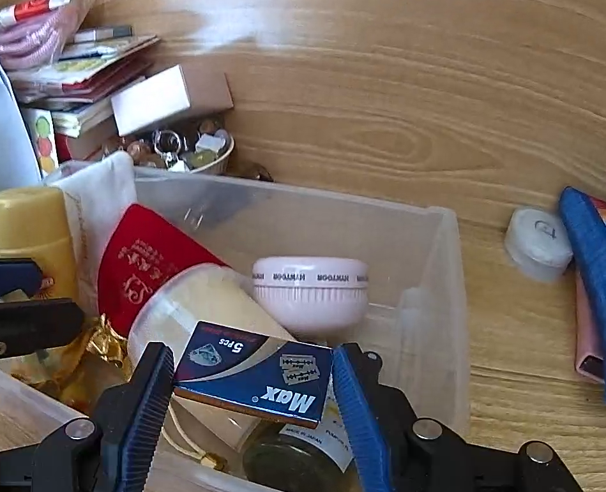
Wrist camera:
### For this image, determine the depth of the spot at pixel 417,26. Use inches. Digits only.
10.1

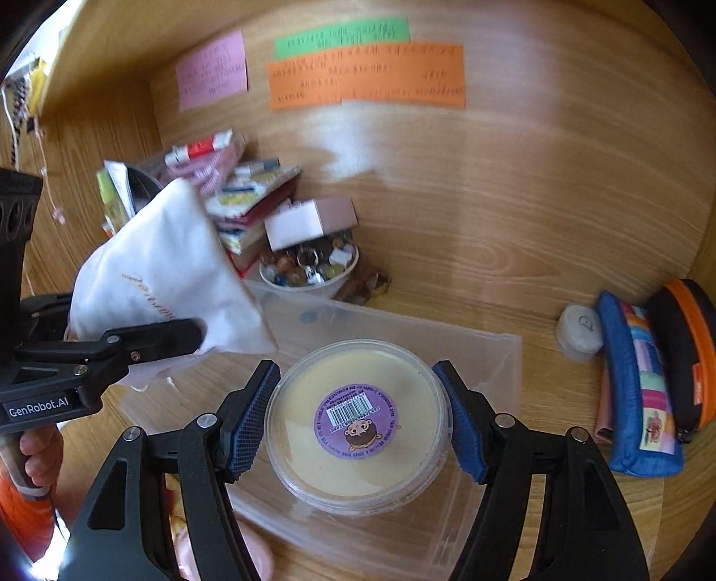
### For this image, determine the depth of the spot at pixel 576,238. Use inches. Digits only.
8.2

